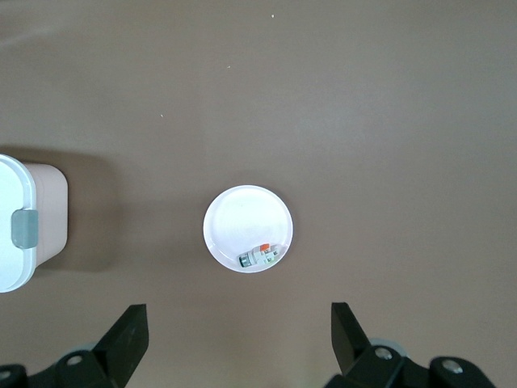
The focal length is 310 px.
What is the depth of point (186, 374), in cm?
70.8
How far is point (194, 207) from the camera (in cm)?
65.9
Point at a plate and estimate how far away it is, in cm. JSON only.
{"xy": [248, 217], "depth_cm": 65.6}
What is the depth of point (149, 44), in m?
0.620
